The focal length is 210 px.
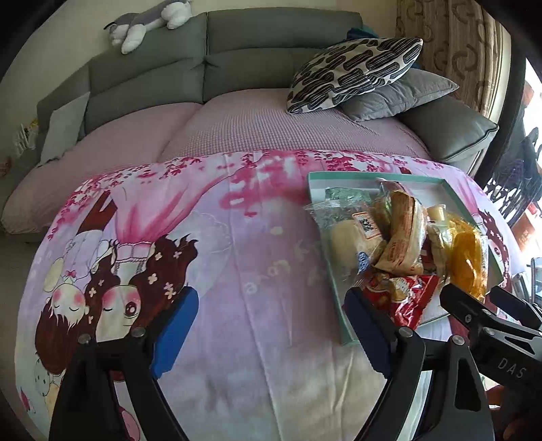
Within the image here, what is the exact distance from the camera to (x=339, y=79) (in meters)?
0.388

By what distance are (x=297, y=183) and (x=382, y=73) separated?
0.381m

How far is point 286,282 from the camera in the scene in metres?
0.215

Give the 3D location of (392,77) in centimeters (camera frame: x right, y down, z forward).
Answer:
(31.0, -39.4, 34.5)

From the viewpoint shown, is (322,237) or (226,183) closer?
(322,237)

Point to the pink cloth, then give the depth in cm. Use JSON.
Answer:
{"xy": [203, 254], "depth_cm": 23.8}

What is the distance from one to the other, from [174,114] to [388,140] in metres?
0.721

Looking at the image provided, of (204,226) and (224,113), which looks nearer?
(204,226)

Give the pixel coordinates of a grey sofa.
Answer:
(237, 44)

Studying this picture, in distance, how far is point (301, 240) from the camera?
0.248 metres

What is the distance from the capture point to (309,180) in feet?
0.893

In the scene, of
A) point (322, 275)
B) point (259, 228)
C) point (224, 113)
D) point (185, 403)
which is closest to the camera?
point (185, 403)

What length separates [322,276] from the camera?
0.218m

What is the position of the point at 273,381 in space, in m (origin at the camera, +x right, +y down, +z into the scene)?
(0.003, 0.133, 0.153)

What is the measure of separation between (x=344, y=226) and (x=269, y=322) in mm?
117

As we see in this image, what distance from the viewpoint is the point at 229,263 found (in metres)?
0.231

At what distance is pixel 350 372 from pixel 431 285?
4.51 inches

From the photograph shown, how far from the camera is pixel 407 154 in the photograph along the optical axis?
40.8 cm

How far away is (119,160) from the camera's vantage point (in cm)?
43.8
